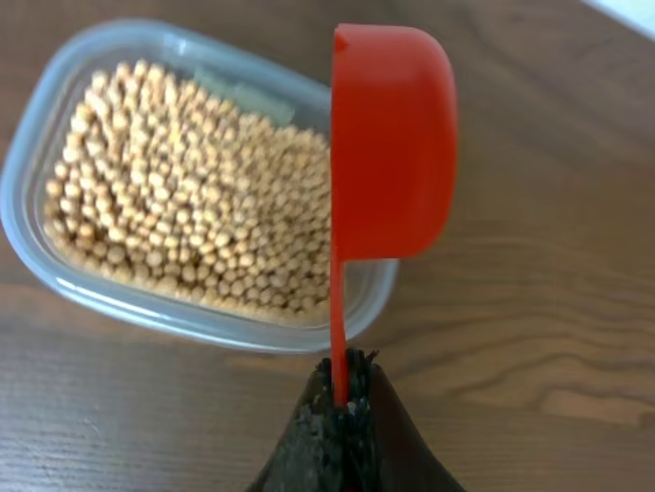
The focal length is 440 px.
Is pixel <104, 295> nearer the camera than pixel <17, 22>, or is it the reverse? pixel <104, 295>
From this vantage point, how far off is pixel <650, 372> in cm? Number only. 36.7
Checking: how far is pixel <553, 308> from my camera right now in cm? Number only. 33.8
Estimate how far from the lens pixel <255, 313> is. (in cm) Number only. 21.3
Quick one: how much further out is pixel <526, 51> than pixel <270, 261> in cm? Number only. 13.8
